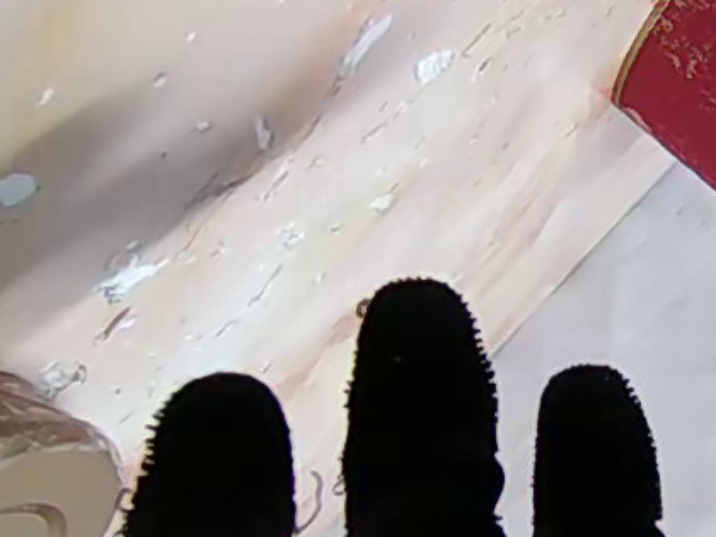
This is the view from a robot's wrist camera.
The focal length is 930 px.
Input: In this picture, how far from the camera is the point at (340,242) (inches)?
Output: about 10.2 in
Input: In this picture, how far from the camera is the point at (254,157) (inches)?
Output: about 7.7 in
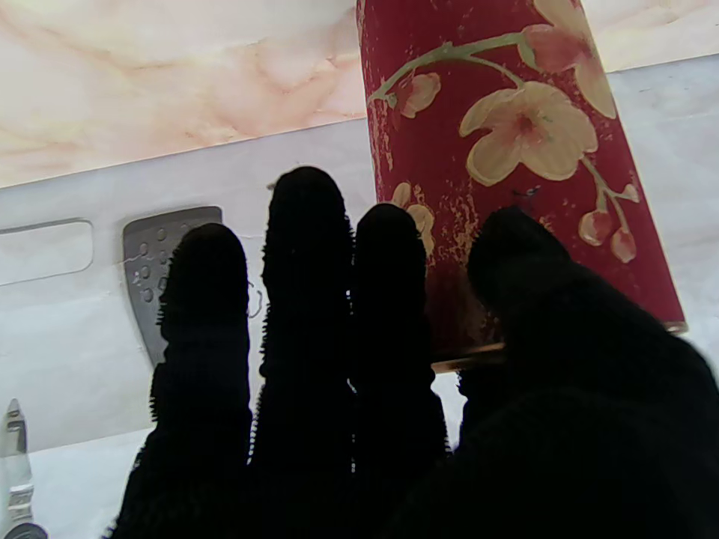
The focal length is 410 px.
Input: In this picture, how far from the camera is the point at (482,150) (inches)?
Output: about 4.6 in
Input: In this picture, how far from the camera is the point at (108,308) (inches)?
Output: about 12.6 in
